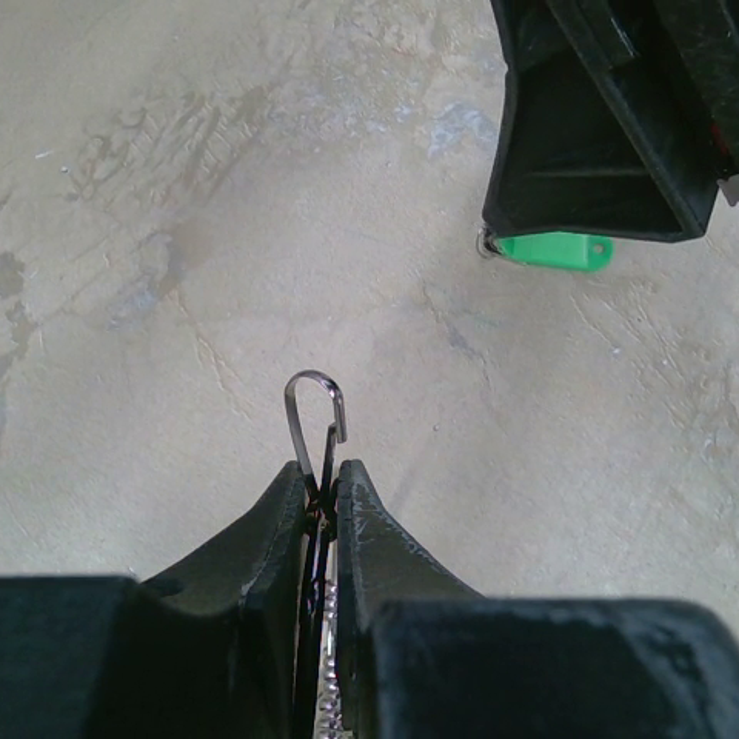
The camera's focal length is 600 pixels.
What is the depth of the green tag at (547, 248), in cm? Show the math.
Actual size ≈ 5.1 cm
Opposite edges: (491, 243), (611, 255)
Size in pixels = √((611 − 491)² + (255 − 243)²) = 121 px
Distance = focal length × actual size ÷ size in pixels = 600 × 5.1 ÷ 121 = 25.3 cm
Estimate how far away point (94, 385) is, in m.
0.235
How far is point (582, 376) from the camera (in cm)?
23.9
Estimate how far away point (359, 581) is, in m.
0.078
